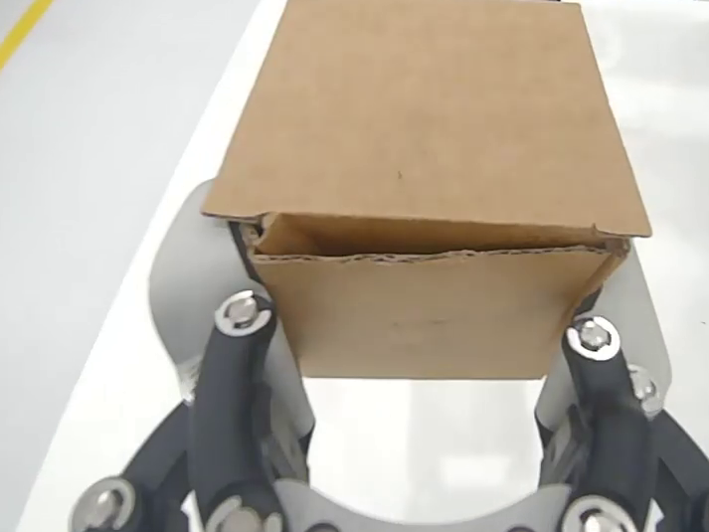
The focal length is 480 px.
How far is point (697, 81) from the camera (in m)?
0.509
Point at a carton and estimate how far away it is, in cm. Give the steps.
Pixel: (417, 152)
Opposite edges: (214, 182), (638, 187)
Span in the image = √((638 - 214)² + (187 - 182)²) = 424 px
Real span ≈ 8.2 cm
Distance = focal length · real span / span in the image = 480 · 8.2 / 424 = 9.3 cm
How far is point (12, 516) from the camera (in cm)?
98.9
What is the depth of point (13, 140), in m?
1.475
